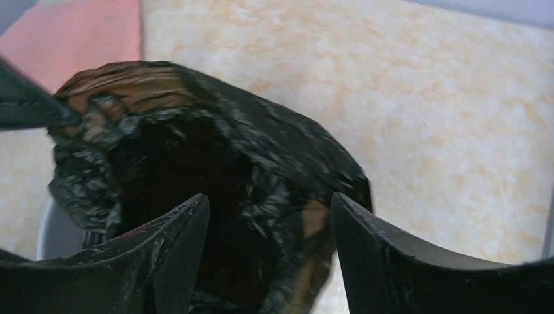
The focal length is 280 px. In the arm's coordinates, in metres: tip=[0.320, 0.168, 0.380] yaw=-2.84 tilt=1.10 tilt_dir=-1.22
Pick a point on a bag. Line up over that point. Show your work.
Bag: at (196, 150)
Going straight down, the gripper lands at: (281, 207)
Error right in the picture ≈ -0.080 m
Error up in the picture ≈ 0.054 m
Picture right, in the arm's axes = (cos(yaw), sin(yaw)) = (cos(-2.84), sin(-2.84)) = (-0.955, -0.297)
Picture up, in the arm's axes = (-sin(yaw), cos(yaw)) = (0.297, -0.955)
Move = error right * picture right + error up * picture up = -0.080 * (-0.955, -0.297) + 0.054 * (0.297, -0.955) = (0.092, -0.028) m
Goal = tip + move = (0.320, 0.168) + (0.092, -0.028) = (0.412, 0.140) m
Distance to move = sqrt(0.092^2 + (-0.028)^2) = 0.096 m
Lined up to begin with (within 0.02 m)? 0.096 >= 0.02, so no
